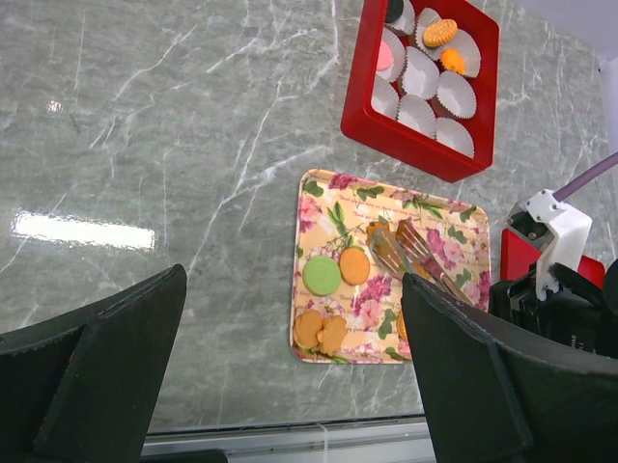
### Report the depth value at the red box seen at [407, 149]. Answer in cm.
48

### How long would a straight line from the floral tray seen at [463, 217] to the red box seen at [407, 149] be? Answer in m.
0.14

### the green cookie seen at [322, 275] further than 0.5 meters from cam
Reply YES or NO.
NO

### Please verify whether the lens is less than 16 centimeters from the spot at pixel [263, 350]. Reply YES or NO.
NO

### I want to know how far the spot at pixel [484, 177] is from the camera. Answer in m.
0.58

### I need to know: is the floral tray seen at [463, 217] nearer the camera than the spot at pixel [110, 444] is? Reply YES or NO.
NO

